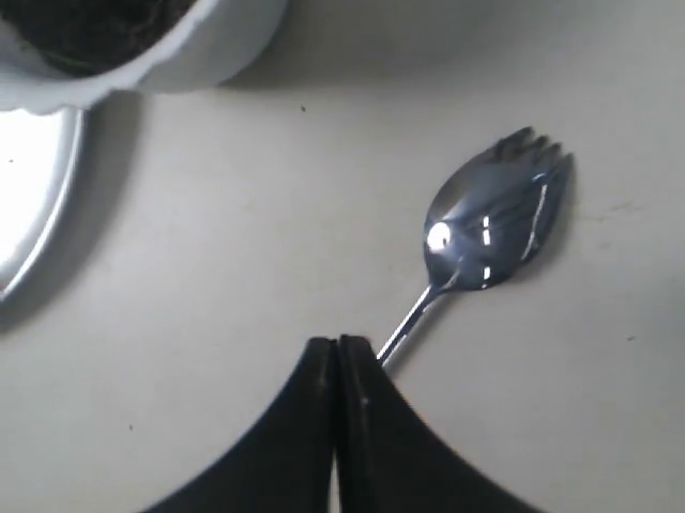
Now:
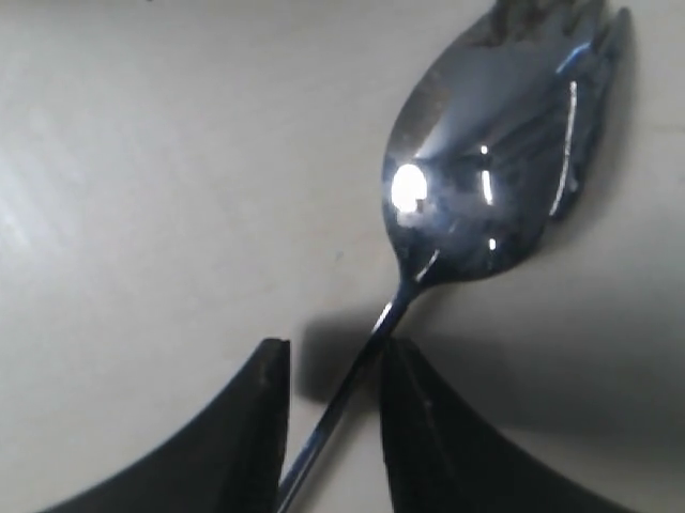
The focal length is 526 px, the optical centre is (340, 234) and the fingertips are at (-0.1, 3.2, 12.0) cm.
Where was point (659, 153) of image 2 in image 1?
[589, 232]
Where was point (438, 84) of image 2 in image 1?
[462, 180]
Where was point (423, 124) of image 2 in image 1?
[450, 201]
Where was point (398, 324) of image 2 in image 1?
[423, 313]
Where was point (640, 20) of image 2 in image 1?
[580, 161]
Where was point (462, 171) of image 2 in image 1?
[471, 229]
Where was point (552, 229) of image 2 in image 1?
[522, 267]
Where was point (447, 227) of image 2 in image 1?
[459, 257]
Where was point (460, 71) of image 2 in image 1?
[477, 174]
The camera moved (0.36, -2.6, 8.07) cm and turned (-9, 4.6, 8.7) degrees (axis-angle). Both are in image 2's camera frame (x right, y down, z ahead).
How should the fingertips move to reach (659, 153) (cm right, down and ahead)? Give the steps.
Match in image 1: (589, 232)
Lens distortion: small
With the camera's turn undone = (589, 232) rotated by (9, -4.6, -8.7) degrees = (534, 116)
Disparity in x = 534 - 659 = -125 px
Pixels from centre = 534 - 340 = 194 px
Depth = (focal length × move right - pixels from centre × move ahead) / disparity = (526 × 0.36 - 194 × 8.07) / (-125) = (189.36 - 1565.58) / (-125) = -1376.22 / (-125) = 11.0 cm
Right of the camera = (x - centre x) × depth / focal length = (659 - 340) × 11.0 / 526 = 6.7 cm
Down from the camera = (y - centre y) × depth / focal length = (153 - 234) × 11.0 / 526 = -1.7 cm
From the fingertips = (right, down, depth) - fingertips = (6.7, -1.7, 11.0) - (-0.1, 3.2, 12.0) = (6.8, -4.9, -1.0) cm
Would the fingertips close on that exact spot? no
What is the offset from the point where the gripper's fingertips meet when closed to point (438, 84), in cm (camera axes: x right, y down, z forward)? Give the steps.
Match in image 1: (462, 180)
Lens distortion: small
With the camera's turn undone = (462, 180) rotated by (9, -4.6, -8.7) degrees = (405, 81)
Disparity in x = 405 - 438 = -33 px
Pixels from centre = 405 - 340 = 65 px
Depth = (focal length × move right - pixels from centre × move ahead) / disparity = (526 × 0.36 - 65 × 8.07) / (-33) = (189.36 - 524.55) / (-33) = -335.19 / (-33) = 10.2 cm
Right of the camera = (x - centre x) × depth / focal length = (438 - 340) × 10.2 / 526 = 1.9 cm
Down from the camera = (y - centre y) × depth / focal length = (84 - 234) × 10.2 / 526 = -2.9 cm
From the fingertips = (right, down, depth) - fingertips = (1.9, -2.9, 10.2) - (-0.1, 3.2, 12.0) = (2.0, -6.1, -1.8) cm
Would the fingertips close on that exact spot? no
